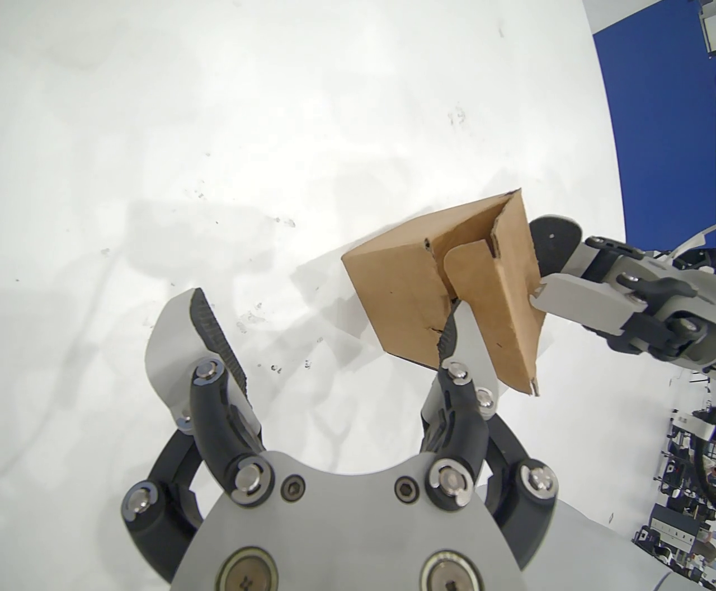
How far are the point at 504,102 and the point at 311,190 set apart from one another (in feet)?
0.810

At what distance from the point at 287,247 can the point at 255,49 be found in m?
0.117

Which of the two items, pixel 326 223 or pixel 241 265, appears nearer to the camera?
pixel 241 265

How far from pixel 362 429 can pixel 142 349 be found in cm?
15.3

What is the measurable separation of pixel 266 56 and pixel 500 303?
190 mm

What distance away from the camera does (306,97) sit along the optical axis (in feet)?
0.540

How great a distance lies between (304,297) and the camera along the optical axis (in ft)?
0.569

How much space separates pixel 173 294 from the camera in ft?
0.452

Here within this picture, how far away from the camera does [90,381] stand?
0.400ft

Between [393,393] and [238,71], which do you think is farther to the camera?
[393,393]

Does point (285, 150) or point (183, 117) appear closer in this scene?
point (183, 117)

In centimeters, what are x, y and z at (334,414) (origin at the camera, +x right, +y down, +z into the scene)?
(-1.0, 8.0, 19.0)

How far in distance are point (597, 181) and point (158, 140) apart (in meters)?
0.554

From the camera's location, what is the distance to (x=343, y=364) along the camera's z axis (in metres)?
0.191

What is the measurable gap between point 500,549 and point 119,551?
195mm

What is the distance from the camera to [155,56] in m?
0.124

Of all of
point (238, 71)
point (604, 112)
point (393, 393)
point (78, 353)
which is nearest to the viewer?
point (78, 353)

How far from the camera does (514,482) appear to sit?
0.067 m

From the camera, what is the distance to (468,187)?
24.2cm

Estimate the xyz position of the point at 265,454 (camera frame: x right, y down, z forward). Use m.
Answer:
(-0.021, 0.037, 0.065)

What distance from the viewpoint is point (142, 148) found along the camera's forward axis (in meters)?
0.126

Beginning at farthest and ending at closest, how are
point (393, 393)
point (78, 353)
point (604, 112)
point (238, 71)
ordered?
1. point (604, 112)
2. point (393, 393)
3. point (238, 71)
4. point (78, 353)

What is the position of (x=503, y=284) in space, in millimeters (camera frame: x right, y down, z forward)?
(65, -8, 111)
